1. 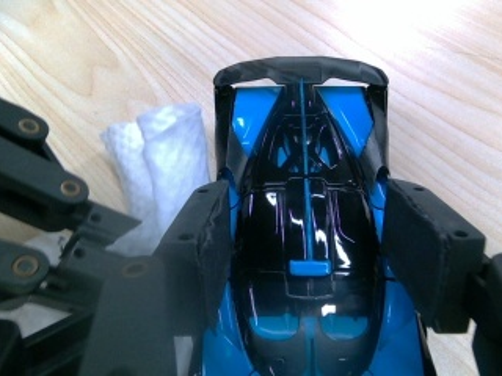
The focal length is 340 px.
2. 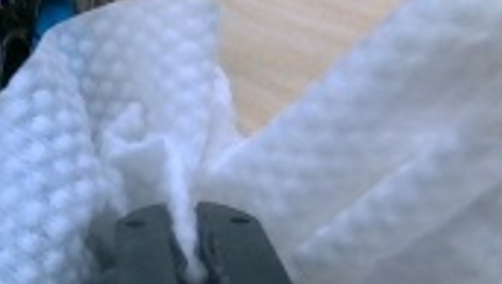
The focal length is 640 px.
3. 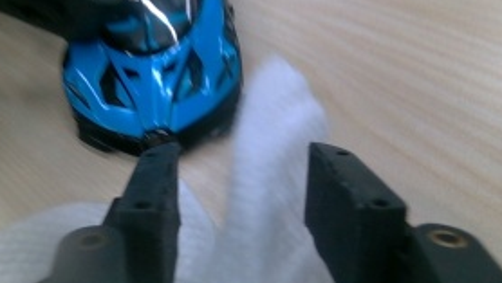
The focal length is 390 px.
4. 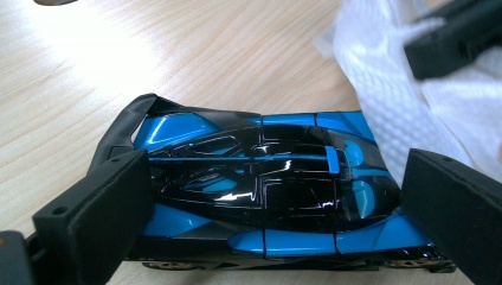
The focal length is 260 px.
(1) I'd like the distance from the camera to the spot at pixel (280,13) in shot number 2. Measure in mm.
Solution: Relative to the camera, the spot at pixel (280,13) in shot number 2 sits at a depth of 157 mm.
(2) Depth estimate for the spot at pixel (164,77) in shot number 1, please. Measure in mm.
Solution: From the lens, the spot at pixel (164,77) in shot number 1 is about 187 mm away.
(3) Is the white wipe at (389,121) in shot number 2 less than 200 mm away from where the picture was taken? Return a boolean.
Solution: True
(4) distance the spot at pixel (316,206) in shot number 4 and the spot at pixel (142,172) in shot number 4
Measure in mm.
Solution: As the crow flies, the spot at pixel (316,206) in shot number 4 to the spot at pixel (142,172) in shot number 4 is 59 mm.
